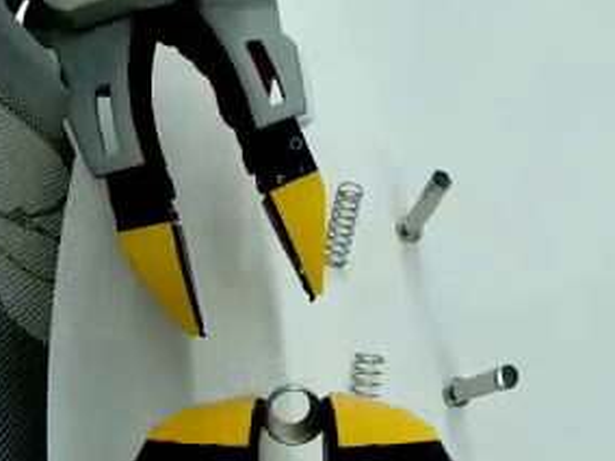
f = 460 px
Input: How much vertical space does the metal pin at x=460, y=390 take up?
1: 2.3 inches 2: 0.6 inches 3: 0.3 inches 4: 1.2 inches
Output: 1
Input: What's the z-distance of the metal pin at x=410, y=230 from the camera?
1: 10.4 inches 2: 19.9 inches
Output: 1
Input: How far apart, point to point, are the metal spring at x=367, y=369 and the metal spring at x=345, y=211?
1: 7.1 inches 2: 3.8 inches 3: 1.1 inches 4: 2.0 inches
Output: 2
